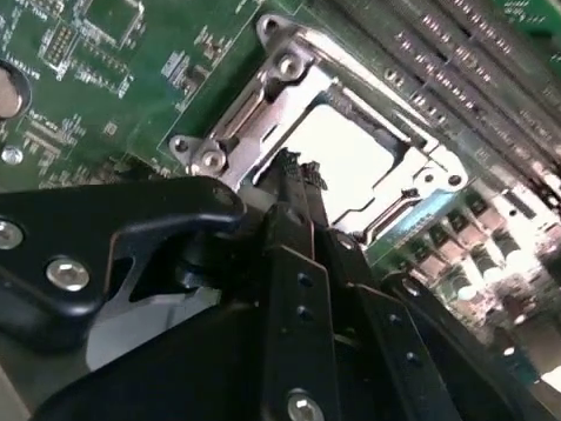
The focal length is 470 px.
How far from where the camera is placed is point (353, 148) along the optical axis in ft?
0.57

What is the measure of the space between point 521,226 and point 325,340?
15.7 centimetres

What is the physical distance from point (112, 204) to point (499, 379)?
8.5 centimetres

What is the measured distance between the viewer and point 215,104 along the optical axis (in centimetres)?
17.2

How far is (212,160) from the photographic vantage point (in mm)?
179

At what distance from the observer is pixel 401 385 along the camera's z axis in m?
0.08

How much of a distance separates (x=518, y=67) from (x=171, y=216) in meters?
0.14

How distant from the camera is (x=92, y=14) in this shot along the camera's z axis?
15.5 cm

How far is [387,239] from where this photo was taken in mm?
205

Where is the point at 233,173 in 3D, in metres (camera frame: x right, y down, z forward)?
(-0.018, -0.014, 0.180)

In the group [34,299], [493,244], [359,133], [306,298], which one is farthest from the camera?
[493,244]

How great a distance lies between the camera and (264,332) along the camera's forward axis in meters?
0.07

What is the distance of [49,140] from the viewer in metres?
0.18

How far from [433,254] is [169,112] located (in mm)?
124

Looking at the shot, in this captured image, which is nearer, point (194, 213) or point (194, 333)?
point (194, 333)

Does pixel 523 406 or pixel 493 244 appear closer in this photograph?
pixel 523 406

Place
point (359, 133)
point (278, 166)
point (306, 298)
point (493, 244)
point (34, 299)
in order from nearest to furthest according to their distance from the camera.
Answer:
point (34, 299) < point (306, 298) < point (278, 166) < point (359, 133) < point (493, 244)

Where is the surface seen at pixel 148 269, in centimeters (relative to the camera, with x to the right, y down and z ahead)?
(-3.0, 1.3, 10.4)

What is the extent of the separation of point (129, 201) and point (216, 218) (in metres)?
0.02

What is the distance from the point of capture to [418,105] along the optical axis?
172 mm

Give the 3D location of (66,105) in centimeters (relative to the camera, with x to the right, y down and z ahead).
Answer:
(-8.1, -4.0, 17.2)

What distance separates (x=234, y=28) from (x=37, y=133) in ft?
0.29

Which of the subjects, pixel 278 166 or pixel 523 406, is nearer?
pixel 523 406
